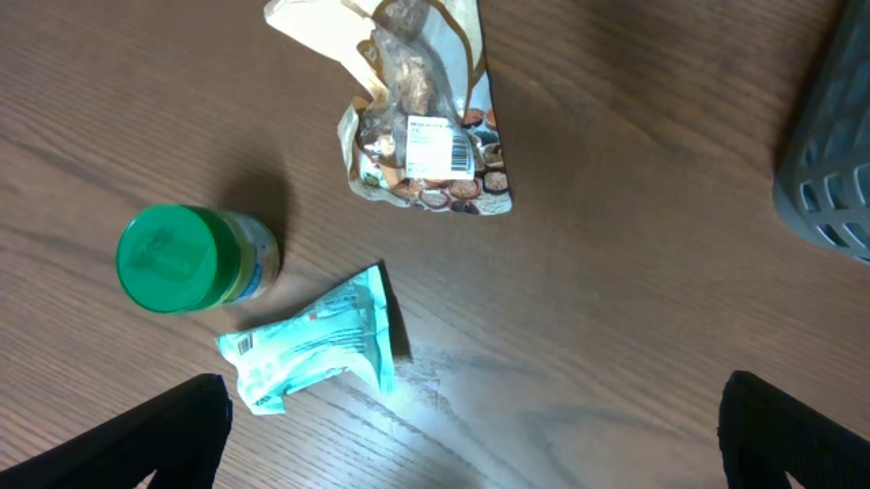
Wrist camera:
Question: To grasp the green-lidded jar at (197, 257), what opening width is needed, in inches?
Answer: 2.4 inches.

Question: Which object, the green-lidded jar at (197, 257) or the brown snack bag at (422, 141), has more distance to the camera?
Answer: The brown snack bag.

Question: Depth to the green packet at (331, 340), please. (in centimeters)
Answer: 28.7 centimeters.

